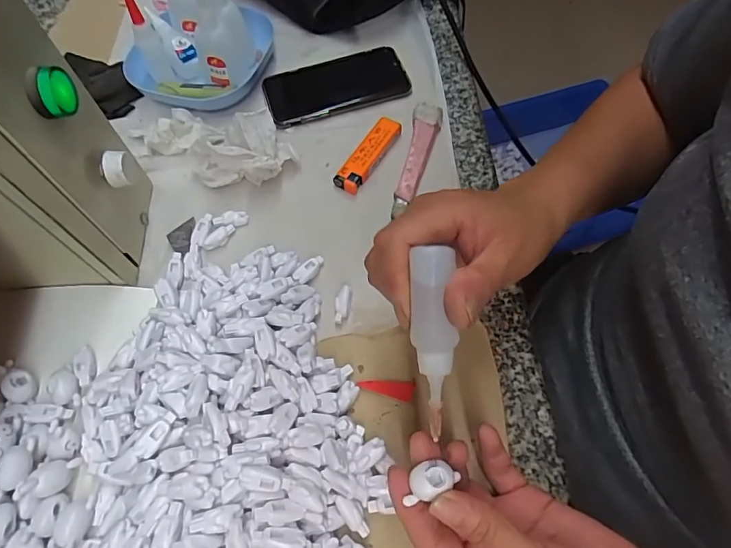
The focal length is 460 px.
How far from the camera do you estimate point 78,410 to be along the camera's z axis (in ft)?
0.985

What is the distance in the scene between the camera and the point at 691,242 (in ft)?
0.812

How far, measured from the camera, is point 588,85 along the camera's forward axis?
4.052 ft

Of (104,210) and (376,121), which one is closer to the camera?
(104,210)

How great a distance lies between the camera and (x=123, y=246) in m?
0.354

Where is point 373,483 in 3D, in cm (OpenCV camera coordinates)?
(0.4, 12.8, 28.4)

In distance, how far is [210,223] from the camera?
0.386 metres

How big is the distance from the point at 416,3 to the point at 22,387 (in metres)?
0.510

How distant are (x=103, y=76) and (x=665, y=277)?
1.732 ft

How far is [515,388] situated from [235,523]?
0.649 ft

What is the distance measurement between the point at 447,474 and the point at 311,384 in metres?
0.109

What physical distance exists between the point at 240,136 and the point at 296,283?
0.143m

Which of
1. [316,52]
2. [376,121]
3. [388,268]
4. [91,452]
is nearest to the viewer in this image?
[388,268]

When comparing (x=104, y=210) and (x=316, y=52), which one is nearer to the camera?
(x=104, y=210)

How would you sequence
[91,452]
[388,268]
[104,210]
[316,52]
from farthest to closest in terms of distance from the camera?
[316,52]
[104,210]
[91,452]
[388,268]

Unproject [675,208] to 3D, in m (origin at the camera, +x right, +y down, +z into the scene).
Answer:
(0.170, -0.036, 0.262)

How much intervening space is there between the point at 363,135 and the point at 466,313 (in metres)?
0.279

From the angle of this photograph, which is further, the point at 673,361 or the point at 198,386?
the point at 198,386

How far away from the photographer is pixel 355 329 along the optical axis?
1.137ft

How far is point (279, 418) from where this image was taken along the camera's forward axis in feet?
0.930

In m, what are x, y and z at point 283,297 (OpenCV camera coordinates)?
(-0.061, 0.017, 0.340)

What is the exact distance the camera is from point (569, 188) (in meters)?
0.297

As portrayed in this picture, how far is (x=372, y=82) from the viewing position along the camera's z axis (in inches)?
17.77
